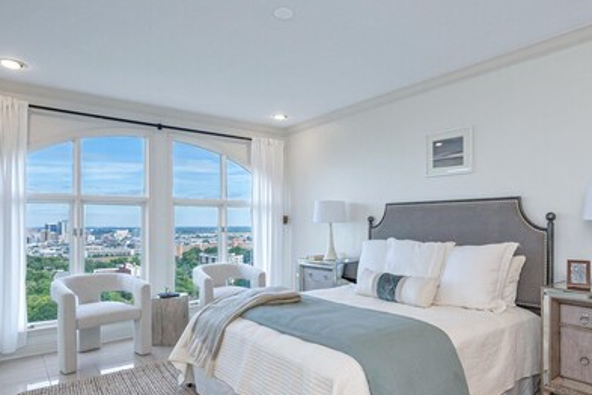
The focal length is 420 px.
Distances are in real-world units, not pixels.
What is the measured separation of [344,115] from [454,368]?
350cm

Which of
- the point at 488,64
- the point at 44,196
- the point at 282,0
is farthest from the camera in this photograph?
the point at 44,196

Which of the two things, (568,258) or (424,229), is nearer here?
(568,258)

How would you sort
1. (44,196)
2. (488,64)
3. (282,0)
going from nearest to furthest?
(282,0) → (488,64) → (44,196)

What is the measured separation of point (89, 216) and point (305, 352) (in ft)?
12.0

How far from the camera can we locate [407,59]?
11.5 ft

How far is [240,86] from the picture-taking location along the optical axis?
4.35 meters

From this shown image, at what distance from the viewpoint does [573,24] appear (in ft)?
9.08

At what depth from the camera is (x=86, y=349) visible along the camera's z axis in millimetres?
4440

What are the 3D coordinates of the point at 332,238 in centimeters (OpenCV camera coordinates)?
(45, 50, 500)

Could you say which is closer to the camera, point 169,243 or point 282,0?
point 282,0

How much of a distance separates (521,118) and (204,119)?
12.3 ft

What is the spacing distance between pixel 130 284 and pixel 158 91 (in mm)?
1977

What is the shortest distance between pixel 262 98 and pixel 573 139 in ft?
9.97

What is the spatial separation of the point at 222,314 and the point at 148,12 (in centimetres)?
202

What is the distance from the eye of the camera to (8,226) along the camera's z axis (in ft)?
14.1

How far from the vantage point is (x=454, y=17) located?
278 cm

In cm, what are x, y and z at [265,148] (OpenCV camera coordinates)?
(-37, -64, 583)

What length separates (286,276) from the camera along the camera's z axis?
595 cm

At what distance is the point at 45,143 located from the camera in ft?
15.5

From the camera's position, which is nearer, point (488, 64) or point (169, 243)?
point (488, 64)

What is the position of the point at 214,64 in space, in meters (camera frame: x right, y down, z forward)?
(-0.65, -1.11, 3.79)

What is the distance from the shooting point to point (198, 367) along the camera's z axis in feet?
9.65
